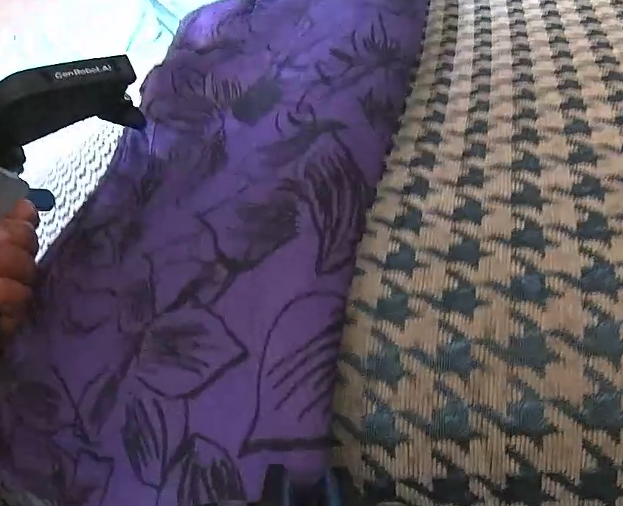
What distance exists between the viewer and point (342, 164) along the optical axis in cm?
24.1

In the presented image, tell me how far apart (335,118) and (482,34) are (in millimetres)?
151

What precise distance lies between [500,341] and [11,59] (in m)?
0.867

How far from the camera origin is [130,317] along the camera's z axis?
241mm

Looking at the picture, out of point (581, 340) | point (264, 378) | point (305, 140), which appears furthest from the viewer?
point (305, 140)

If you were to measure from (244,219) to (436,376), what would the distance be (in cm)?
11.1

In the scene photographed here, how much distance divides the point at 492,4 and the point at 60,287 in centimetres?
35.5

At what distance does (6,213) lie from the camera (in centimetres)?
26.5

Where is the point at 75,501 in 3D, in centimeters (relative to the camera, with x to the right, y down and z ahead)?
(-9.9, 10.0, 19.7)

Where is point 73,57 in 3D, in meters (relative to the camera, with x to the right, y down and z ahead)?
(-0.341, -0.300, 0.721)

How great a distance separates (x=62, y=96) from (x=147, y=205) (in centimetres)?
8.3

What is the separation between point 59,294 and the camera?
28.5 centimetres

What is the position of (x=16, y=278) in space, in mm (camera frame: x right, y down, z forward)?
(-155, 9, 262)

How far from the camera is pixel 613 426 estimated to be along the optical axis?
0.142 m

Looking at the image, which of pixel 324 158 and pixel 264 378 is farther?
pixel 324 158

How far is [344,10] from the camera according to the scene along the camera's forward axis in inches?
13.23

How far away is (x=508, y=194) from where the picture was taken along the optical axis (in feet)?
0.696

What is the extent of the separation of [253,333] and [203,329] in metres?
0.025

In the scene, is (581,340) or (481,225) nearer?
(581,340)

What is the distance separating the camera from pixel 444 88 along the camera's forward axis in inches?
11.89

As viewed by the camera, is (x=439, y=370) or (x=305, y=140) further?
(x=305, y=140)

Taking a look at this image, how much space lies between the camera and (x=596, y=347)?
0.155 meters

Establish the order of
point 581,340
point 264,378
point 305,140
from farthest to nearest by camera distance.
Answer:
point 305,140, point 264,378, point 581,340
